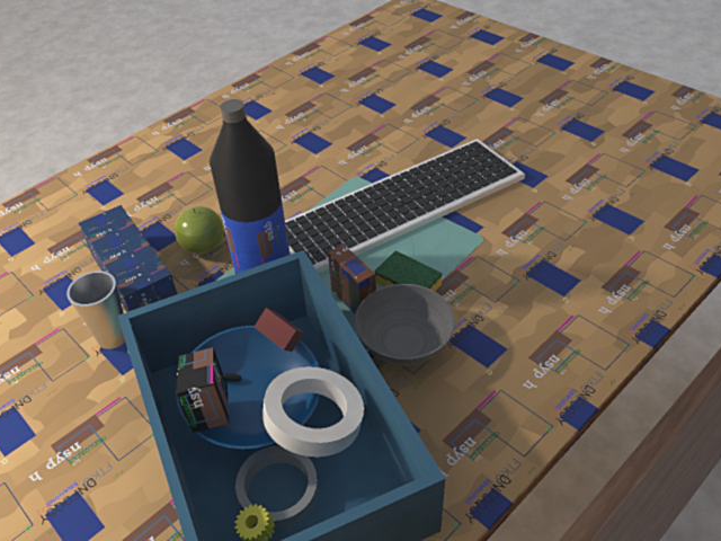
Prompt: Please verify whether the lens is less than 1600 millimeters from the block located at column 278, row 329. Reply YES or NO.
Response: YES.

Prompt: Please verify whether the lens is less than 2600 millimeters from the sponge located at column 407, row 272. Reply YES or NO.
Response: YES.

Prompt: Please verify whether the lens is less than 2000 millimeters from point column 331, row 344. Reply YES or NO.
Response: YES.

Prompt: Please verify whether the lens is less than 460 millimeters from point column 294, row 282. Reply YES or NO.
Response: NO.

